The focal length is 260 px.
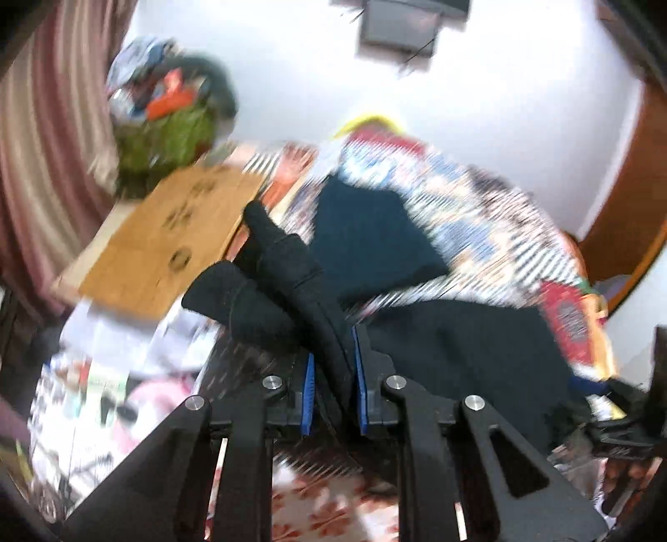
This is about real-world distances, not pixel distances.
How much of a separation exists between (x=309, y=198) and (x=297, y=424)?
0.560m

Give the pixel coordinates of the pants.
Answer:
(271, 288)

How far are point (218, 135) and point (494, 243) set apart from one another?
1.673m

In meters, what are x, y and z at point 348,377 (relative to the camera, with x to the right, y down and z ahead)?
(0.005, 0.040, 0.089)

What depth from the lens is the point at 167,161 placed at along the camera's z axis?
42.47 inches

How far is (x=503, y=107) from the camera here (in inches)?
42.96

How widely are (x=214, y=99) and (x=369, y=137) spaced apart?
3.496 feet

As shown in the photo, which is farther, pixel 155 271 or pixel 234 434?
pixel 155 271

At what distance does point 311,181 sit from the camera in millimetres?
632

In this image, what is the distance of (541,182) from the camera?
1.393m

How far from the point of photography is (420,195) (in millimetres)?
622

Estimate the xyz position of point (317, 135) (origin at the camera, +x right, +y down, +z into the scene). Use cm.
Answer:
(-10.1, -81.2, 141.0)

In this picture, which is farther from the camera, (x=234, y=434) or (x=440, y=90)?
(x=440, y=90)

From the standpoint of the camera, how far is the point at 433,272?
1.215ft

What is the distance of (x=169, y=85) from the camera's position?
838 millimetres

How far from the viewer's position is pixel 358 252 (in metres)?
0.432

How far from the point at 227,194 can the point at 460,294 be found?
0.581 m

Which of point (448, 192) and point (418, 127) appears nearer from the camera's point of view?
point (448, 192)
